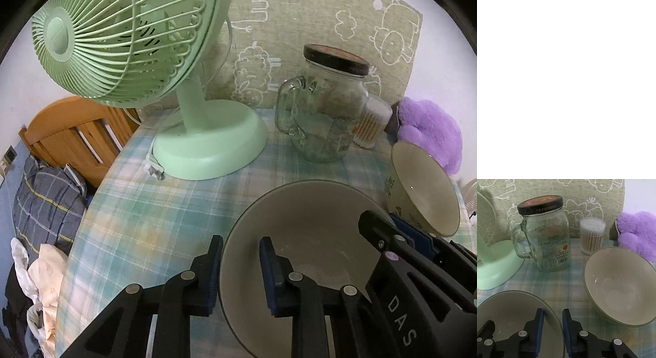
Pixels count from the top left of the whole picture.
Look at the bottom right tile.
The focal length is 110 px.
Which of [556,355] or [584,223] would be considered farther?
[584,223]

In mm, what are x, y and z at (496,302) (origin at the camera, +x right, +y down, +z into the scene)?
(-89, 41, 119)

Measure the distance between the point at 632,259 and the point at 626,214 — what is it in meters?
0.139

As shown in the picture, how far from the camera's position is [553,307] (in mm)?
178

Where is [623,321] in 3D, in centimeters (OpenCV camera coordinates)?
(6.1, 5.2, 9.6)

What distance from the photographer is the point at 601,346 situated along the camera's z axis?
0.062 metres

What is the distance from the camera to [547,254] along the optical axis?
0.624ft

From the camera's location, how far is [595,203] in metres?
0.241

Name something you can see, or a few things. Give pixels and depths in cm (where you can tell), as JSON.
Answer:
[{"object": "fluffy purple plush", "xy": [647, 234]}, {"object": "clear glass jar", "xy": [547, 235]}, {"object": "matt checked cloth", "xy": [568, 285], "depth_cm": 20.8}, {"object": "glazed plate", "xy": [509, 319], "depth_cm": 12.5}]

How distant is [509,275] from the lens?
0.223 m

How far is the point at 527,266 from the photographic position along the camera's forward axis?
9.60 inches

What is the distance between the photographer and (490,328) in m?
0.104

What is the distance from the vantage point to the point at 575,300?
186mm

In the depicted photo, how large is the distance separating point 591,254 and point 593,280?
39mm

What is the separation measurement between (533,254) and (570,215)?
0.152 meters

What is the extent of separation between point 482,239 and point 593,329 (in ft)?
0.963

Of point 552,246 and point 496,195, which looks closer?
point 552,246

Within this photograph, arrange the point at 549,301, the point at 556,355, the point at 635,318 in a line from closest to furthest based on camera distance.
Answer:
the point at 556,355 → the point at 635,318 → the point at 549,301
